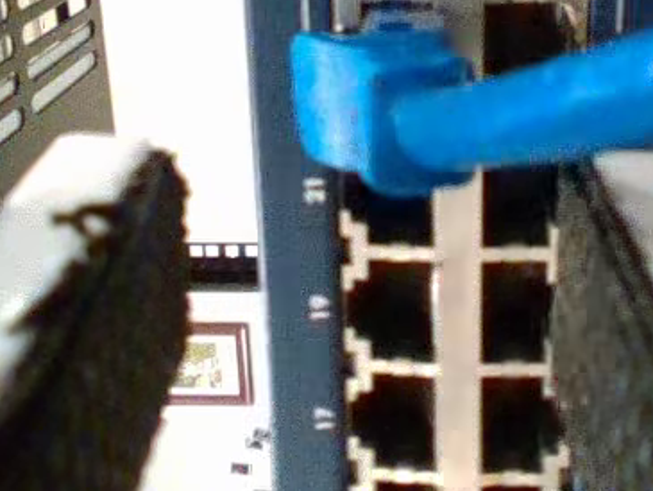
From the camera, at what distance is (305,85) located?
0.103 metres

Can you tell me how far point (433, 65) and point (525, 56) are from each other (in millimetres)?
24

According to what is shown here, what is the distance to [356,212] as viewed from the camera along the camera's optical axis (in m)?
0.117

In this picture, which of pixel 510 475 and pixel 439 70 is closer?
pixel 439 70

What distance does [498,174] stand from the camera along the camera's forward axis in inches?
4.55

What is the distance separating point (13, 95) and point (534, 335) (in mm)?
335

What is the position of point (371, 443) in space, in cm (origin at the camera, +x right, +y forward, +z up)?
(0.5, 12.9, -2.3)

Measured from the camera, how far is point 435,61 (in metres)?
0.089

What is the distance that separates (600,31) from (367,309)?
41mm

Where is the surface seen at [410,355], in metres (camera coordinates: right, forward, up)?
(0.009, 0.124, -0.012)

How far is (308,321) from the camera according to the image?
4.85 inches

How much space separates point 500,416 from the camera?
0.129 m

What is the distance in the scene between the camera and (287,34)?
110 mm

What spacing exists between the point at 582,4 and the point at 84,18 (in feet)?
1.357

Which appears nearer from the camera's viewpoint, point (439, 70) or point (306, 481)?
point (439, 70)

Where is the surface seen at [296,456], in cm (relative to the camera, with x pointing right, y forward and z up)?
(-0.3, 13.0, -2.5)

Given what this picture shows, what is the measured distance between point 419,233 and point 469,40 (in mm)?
22

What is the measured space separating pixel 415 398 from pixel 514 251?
0.080 ft

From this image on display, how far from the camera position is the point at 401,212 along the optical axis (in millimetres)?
119

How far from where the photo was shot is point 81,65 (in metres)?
0.490
